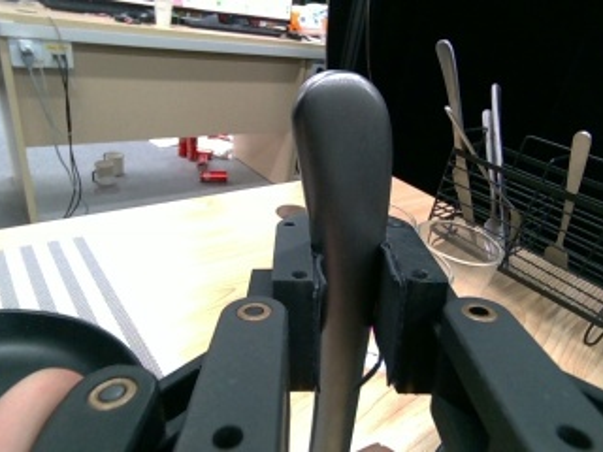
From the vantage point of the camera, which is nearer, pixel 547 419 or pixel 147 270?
pixel 547 419

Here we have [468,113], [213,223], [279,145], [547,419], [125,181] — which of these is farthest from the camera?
[279,145]

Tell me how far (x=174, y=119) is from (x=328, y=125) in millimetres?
1701

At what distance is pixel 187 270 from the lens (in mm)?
395

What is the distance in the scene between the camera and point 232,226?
0.481m

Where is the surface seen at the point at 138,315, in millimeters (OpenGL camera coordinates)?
(-133, -73, -333)

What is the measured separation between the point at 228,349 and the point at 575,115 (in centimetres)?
128.5

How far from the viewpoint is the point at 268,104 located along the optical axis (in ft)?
6.206

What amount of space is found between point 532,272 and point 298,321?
1.600 ft

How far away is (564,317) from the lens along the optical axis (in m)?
0.420

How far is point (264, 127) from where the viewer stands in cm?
194.7

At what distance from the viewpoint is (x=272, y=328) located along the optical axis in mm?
67

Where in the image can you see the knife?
(343, 189)

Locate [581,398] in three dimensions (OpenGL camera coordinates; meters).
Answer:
(0.036, -0.022, -0.052)

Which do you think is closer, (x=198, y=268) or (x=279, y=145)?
(x=198, y=268)

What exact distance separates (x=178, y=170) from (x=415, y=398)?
6.885ft

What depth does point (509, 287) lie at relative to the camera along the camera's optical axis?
0.453 metres

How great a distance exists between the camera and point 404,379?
8.2 cm
